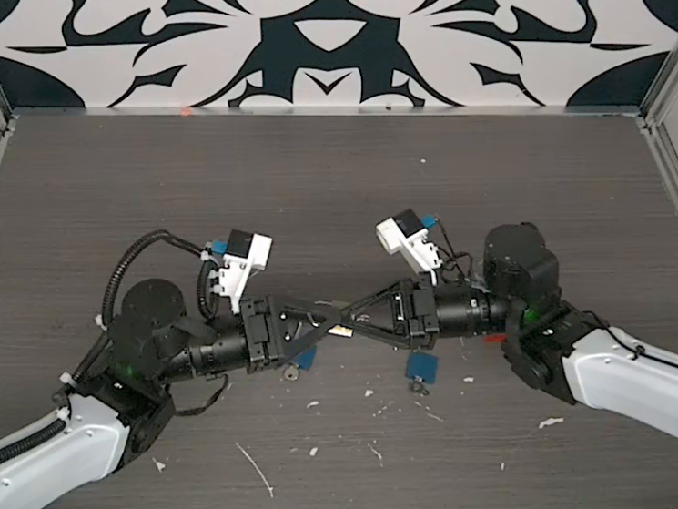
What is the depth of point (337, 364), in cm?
93.6
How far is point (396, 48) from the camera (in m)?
1.193
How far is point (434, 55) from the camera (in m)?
1.197
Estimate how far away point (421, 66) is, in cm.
122.7
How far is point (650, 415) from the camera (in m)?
0.567
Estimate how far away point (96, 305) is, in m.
0.609
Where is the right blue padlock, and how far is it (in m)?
(423, 368), 0.941 m
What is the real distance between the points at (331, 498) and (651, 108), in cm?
91.4
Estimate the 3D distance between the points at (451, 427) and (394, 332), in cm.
25.5
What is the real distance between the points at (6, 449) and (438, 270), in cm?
45.3
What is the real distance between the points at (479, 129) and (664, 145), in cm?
35.3
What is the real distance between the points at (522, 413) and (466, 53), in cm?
60.6
